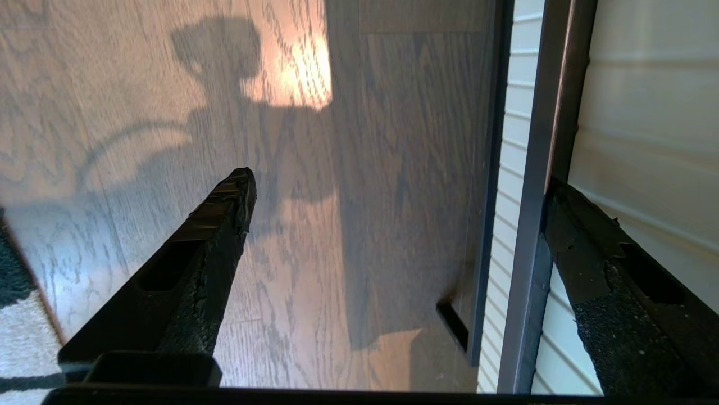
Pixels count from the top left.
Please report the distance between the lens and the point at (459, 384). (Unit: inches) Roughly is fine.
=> Roughly 22 inches from the viewpoint.
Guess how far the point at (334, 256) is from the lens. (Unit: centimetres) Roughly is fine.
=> It's 43 centimetres away.
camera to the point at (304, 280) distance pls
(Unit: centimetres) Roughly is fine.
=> That's 44 centimetres.
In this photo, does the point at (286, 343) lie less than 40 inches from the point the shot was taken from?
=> Yes.
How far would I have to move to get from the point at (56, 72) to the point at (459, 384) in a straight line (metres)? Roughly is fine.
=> I get 0.62 metres.
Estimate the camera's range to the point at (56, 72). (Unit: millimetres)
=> 316 millimetres.
